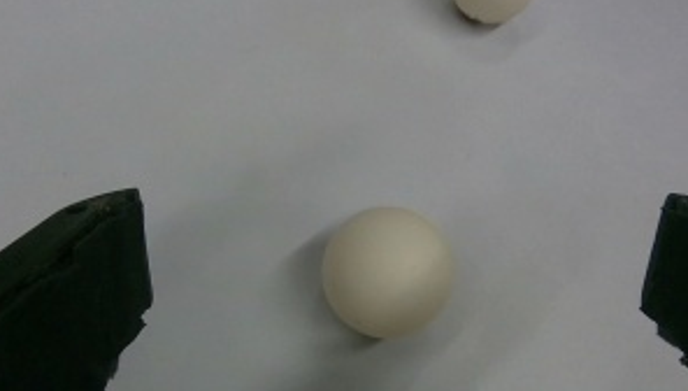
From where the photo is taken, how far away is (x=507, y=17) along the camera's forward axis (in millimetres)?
235

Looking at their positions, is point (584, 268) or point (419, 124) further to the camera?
point (419, 124)

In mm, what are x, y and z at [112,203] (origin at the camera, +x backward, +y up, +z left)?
(-80, -1, 37)

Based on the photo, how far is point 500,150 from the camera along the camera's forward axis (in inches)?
8.34

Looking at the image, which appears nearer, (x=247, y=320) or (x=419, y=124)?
(x=247, y=320)

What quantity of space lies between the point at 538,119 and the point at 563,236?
2.22 inches

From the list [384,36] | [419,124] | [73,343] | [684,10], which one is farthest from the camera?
[684,10]

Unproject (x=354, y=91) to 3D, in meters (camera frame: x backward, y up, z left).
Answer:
(-0.217, 0.044, -0.005)

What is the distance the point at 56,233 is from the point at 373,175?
0.137 m

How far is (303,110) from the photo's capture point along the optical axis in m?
0.208

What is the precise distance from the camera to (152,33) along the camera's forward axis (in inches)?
8.55

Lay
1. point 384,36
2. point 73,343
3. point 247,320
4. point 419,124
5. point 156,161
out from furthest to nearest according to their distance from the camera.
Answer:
point 384,36
point 419,124
point 156,161
point 247,320
point 73,343

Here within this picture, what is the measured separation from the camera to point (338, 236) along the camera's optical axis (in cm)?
15.1

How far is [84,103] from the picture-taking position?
196mm

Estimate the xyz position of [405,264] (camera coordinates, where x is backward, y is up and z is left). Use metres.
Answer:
(-0.142, -0.019, -0.017)

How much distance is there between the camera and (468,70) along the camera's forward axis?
0.760 feet

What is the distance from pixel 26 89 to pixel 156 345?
0.380 ft

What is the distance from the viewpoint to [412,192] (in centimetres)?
19.6

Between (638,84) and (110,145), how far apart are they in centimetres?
23.9

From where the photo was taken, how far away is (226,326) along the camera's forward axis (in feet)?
0.533

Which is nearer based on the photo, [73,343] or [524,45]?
[73,343]

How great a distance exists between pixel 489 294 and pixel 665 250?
103 mm

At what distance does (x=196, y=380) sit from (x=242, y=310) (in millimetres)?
25
